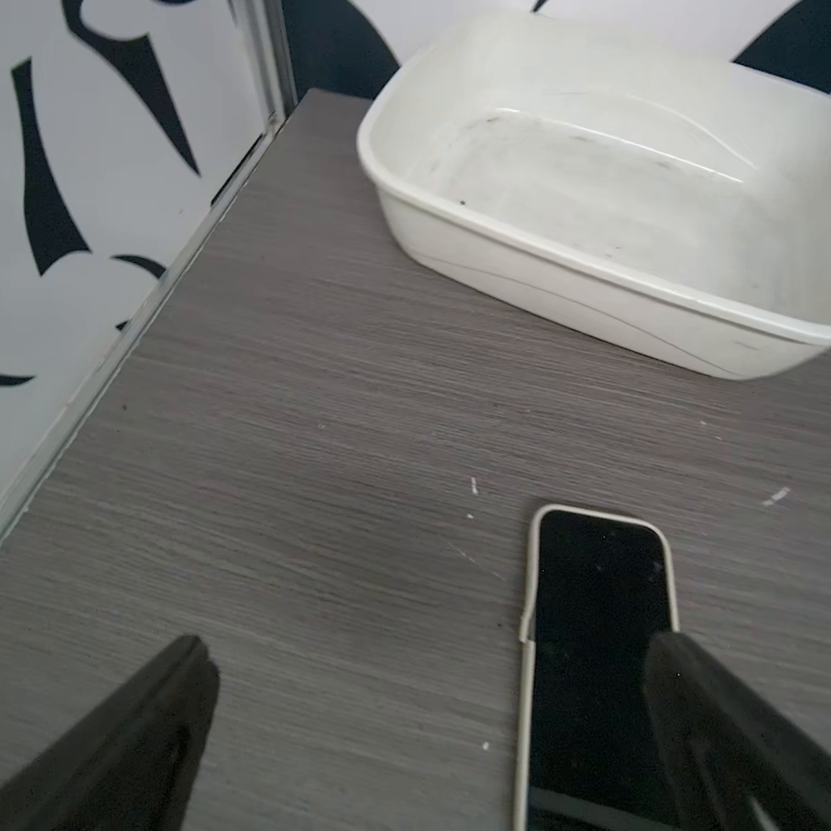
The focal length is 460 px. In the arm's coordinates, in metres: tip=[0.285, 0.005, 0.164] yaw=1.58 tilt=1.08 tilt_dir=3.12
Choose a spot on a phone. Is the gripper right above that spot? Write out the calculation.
Phone: pixel (591, 780)
Going straight down, the gripper lands at: (404, 711)
Offset right in the image ~ 0.084 m
Offset up in the image ~ -0.025 m
Image right, in the arm's axes = (cos(yaw), sin(yaw)) = (cos(1.58), sin(1.58)) = (-0.009, 1.000)
Image up, in the arm's axes = (-sin(yaw), cos(yaw)) = (-1.000, -0.009)
Move = offset right * image right + offset up * image up = 0.084 * (-0.009, 1.000) + (-0.025) * (-1.000, -0.009) = (0.024, 0.084) m
Target = tip + move = (0.285, 0.005) + (0.024, 0.084) = (0.309, 0.089) m
Length of the move = sqrt(0.024**2 + 0.084**2) = 0.087 m
Lined up (within 0.02 m)? 0.087 >= 0.02, so no
